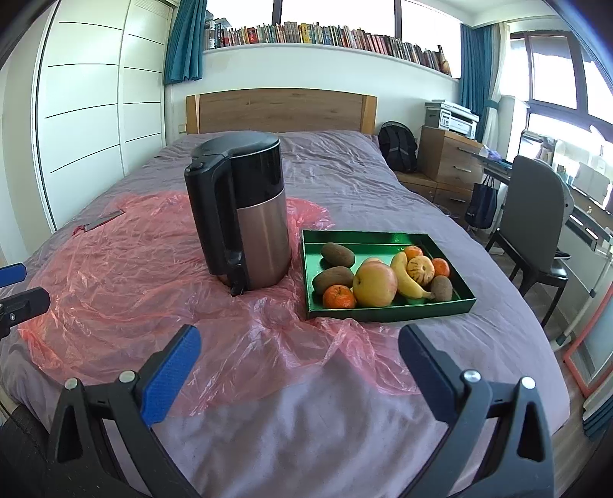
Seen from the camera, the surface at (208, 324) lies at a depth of 30.3 cm.
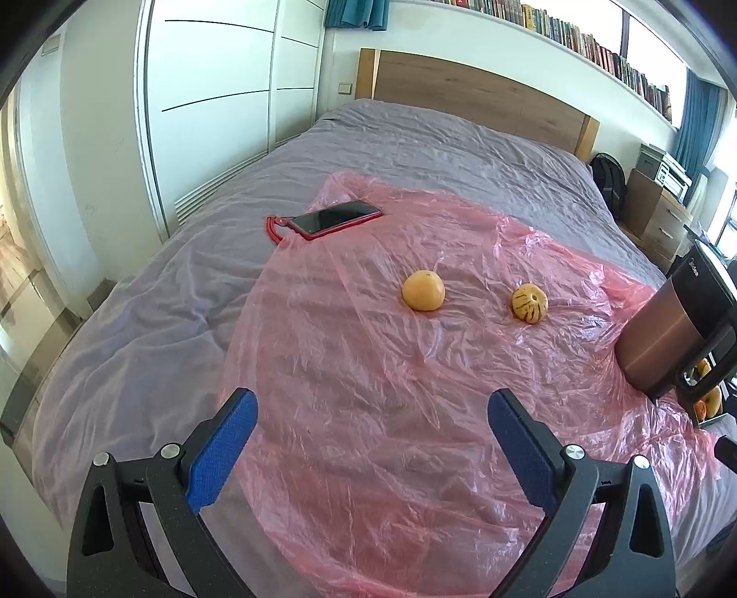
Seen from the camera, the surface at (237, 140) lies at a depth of 86.1 cm.
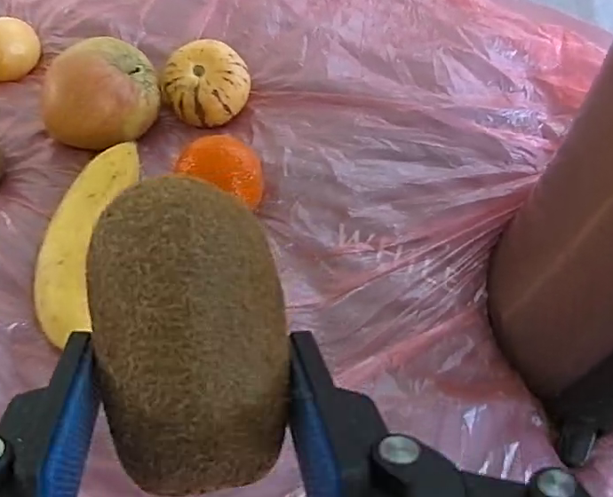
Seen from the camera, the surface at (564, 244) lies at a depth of 21.6 cm.
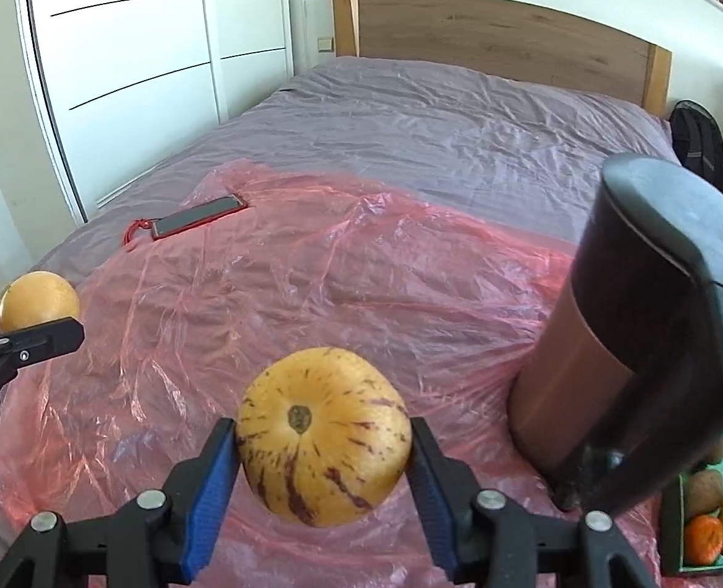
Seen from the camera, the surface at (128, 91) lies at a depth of 88.1 cm.
